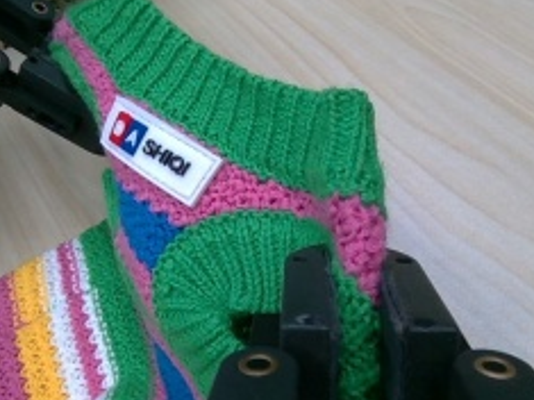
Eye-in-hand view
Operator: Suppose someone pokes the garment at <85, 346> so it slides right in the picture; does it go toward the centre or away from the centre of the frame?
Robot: toward the centre
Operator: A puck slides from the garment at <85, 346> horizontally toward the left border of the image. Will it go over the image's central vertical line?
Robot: no
